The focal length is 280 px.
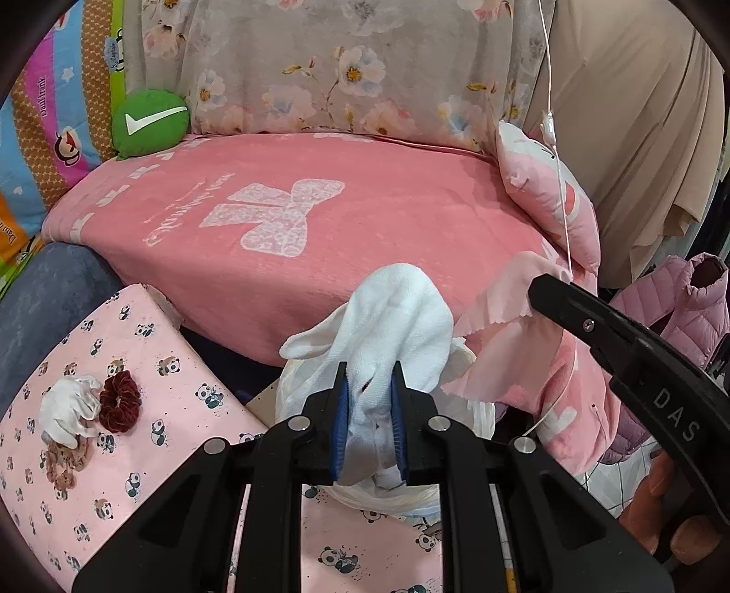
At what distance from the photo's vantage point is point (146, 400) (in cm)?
24.5

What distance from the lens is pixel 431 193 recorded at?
0.567 meters

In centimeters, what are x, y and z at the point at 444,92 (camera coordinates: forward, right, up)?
(64.8, 21.5, 61.1)

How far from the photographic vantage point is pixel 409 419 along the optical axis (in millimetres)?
80

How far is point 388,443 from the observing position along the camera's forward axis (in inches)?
4.28

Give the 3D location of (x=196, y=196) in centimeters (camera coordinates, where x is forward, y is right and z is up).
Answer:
(48.7, -37.3, 21.9)

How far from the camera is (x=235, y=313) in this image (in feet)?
1.392

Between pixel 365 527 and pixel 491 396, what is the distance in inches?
7.26

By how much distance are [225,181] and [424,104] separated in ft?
1.991

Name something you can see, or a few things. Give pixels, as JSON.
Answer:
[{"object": "white cloth", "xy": [68, 410]}]

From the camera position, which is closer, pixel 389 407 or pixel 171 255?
pixel 389 407

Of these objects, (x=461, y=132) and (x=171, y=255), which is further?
(x=461, y=132)

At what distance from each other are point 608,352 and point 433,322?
0.077 meters

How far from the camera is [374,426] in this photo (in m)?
0.109

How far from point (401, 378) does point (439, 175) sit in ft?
2.153

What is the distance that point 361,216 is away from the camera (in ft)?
1.579

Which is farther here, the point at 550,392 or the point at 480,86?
the point at 480,86

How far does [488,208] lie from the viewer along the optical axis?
552 mm
